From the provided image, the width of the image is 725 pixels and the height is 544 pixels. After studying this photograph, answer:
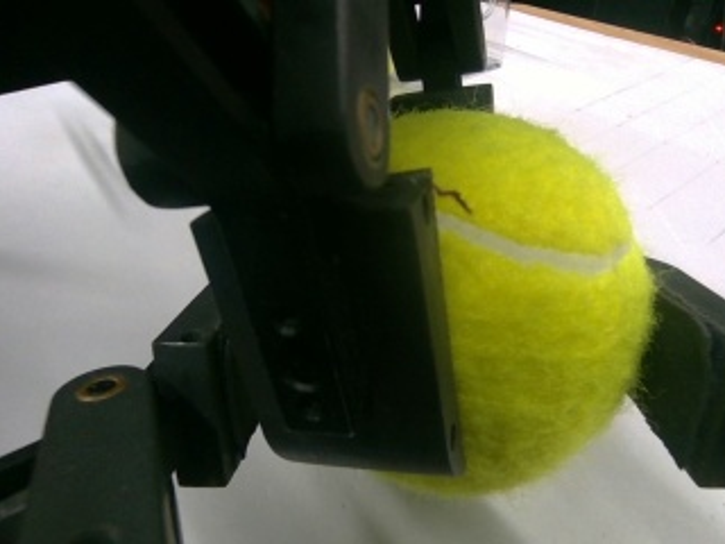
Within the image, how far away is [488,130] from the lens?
71 millimetres

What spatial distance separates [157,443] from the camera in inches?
2.33

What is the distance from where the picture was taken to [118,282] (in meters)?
0.20

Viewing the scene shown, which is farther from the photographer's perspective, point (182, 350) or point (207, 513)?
point (207, 513)

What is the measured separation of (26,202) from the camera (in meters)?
0.25

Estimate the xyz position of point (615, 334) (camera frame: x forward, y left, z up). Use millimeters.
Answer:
(68, -36, -9)

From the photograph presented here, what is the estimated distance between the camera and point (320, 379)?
69 mm

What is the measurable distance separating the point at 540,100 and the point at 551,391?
29.4 centimetres

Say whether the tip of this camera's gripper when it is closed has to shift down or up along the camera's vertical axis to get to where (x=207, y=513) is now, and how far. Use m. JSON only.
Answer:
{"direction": "down", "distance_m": 0.054}

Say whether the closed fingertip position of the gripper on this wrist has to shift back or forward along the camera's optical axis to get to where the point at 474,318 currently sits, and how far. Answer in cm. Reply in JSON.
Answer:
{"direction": "back", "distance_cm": 4.7}

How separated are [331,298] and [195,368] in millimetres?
23

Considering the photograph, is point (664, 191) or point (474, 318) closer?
point (474, 318)

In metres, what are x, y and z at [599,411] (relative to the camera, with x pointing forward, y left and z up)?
(0.074, -0.037, -0.022)

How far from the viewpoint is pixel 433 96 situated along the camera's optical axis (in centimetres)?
12.5

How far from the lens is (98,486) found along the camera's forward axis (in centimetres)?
5.3

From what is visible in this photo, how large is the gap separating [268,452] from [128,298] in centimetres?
9.2

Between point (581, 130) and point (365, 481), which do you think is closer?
point (365, 481)

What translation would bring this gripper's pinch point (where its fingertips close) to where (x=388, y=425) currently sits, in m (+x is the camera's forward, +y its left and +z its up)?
(-0.039, 0.015, -0.014)

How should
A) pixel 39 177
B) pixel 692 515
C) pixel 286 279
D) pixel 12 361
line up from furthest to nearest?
1. pixel 39 177
2. pixel 12 361
3. pixel 692 515
4. pixel 286 279

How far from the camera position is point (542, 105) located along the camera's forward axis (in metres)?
0.31

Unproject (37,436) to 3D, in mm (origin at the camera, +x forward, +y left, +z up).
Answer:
(152, 95, -48)

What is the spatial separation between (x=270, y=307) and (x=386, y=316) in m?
0.01

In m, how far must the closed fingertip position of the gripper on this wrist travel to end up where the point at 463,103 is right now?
0.06

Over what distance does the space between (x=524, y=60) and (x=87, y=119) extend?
0.31 m

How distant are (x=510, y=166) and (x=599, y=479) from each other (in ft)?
0.34

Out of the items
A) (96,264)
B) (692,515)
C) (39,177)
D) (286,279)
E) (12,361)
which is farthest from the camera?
(39,177)

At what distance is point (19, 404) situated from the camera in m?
0.16
